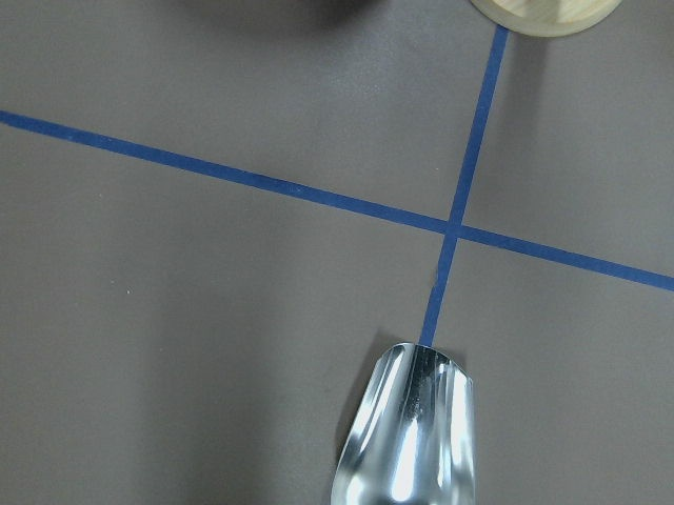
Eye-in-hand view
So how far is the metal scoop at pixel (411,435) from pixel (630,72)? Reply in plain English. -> The 3D distance between the metal scoop at pixel (411,435) and pixel (630,72) comes to 12.5in.
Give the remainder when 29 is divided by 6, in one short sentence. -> The remainder is 5.
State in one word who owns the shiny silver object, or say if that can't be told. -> Unknown
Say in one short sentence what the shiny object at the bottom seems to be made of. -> It seems to be made of polished metal.
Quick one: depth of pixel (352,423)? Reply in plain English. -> Pixel (352,423) has a depth from the camera of 14.1in.
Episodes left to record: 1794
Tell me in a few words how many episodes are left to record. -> 1794 episodes
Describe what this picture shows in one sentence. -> A shiny, curved silver object lies on a grey surface marked with crossing blue lines, with part of a round, cream-coloured object at the top edge.
